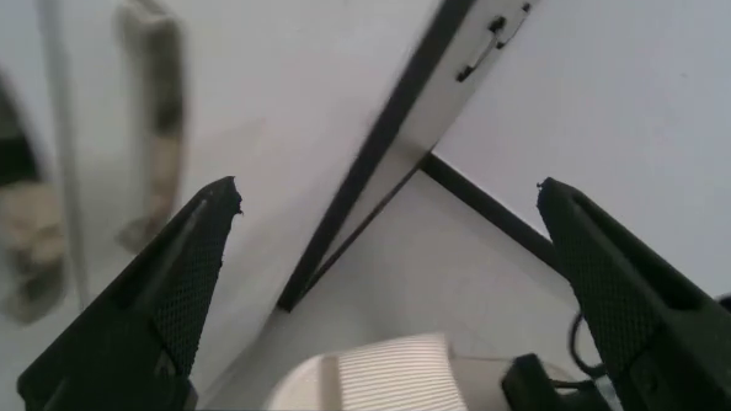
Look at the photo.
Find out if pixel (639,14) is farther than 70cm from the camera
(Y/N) Y.
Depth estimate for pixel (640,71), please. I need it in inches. Roughly 47.1in.
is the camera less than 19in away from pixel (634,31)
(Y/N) N.
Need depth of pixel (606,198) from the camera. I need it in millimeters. That's 1364mm.
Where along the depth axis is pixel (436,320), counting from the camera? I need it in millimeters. 1170mm from the camera.
